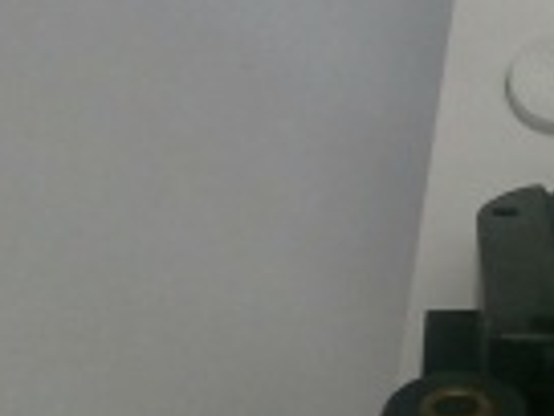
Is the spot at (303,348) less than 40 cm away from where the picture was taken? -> yes
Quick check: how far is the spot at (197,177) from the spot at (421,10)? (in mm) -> 53 mm
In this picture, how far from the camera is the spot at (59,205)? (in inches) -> 6.5 in
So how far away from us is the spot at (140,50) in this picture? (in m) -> 0.176 m
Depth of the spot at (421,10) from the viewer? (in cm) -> 17.0 cm
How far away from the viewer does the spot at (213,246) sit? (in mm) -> 158 mm
